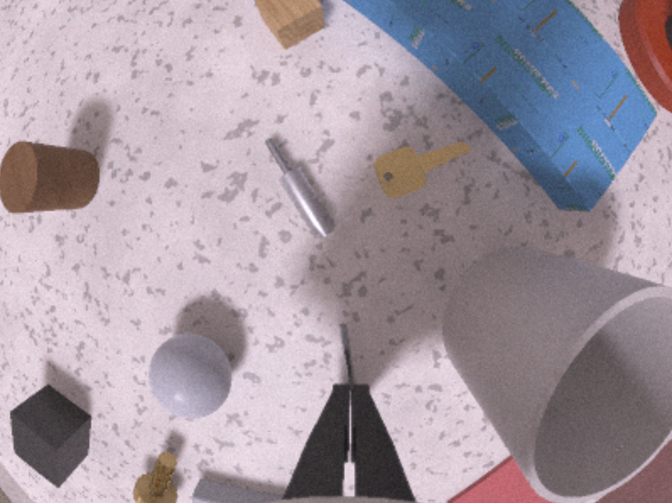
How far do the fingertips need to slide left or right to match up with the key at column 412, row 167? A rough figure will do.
0.03 meters right
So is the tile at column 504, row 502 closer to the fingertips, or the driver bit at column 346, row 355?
the driver bit
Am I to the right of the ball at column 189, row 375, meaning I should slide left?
yes
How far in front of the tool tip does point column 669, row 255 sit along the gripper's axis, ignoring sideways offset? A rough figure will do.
0.02 meters
